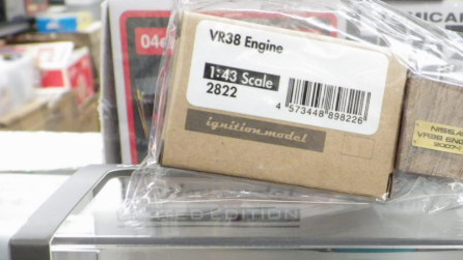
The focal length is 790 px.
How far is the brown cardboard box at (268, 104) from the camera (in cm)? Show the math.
Endpoints: (168, 90), (400, 124)
True size: about 7.3 cm
Size in the image = sqrt((400 - 168)^2 + (124 - 90)^2) = 234 px
Distance from the camera = focal length * true size / size in the image = 790 * 7.3 / 234 = 24.6 cm
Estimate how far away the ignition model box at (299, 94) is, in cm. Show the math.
Endpoints: (168, 90), (400, 125)
True size: about 7.3 cm
Size in the image = sqrt((400 - 168)^2 + (125 - 90)^2) = 235 px
Distance from the camera = focal length * true size / size in the image = 790 * 7.3 / 235 = 24.5 cm
